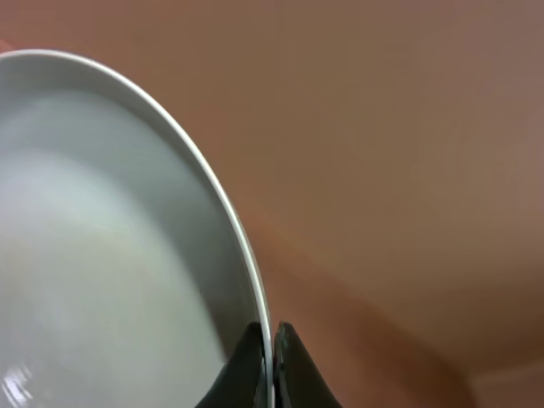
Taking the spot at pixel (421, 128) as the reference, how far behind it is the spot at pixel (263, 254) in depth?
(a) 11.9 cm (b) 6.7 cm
(a) 11.9 cm
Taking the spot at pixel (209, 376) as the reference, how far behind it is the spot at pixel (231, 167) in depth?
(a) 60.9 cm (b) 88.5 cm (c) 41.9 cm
(c) 41.9 cm
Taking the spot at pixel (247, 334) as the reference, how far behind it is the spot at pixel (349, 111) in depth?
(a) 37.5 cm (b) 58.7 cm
(a) 37.5 cm
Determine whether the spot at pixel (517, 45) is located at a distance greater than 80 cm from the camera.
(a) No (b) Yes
(a) No
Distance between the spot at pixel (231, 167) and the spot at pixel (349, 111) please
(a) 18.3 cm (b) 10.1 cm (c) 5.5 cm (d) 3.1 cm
(a) 18.3 cm
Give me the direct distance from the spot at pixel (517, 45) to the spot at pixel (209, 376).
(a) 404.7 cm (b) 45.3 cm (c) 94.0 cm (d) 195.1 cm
(b) 45.3 cm
